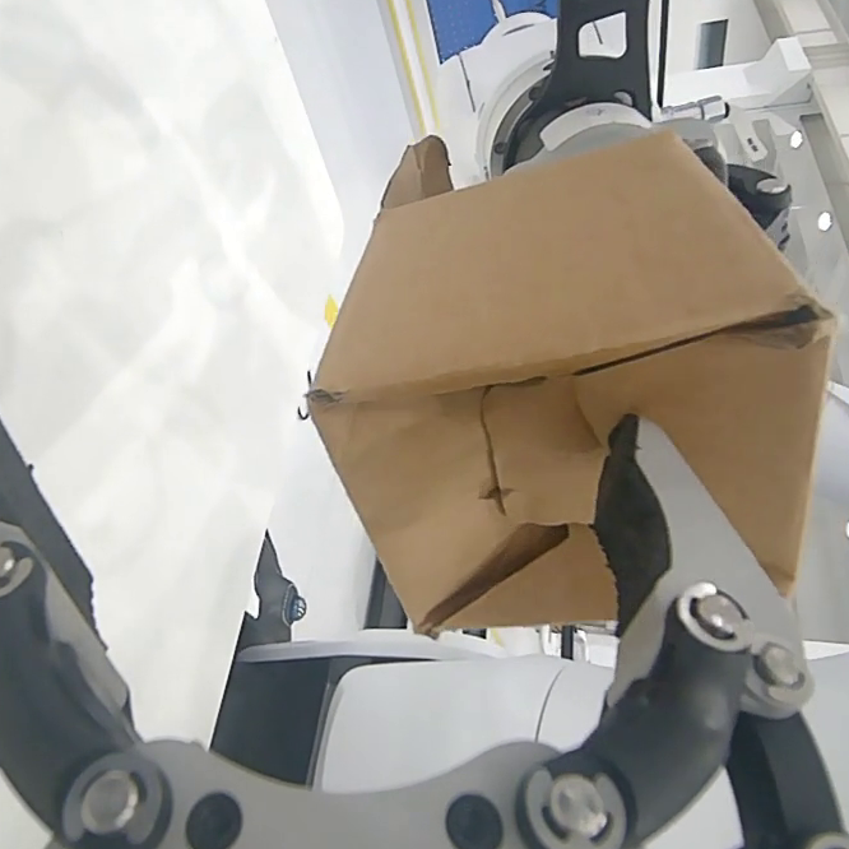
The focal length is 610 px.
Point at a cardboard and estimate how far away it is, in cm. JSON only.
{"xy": [522, 311], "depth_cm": 11.0}
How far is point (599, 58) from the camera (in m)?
0.236
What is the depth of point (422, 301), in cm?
12.2
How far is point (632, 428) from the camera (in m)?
0.110
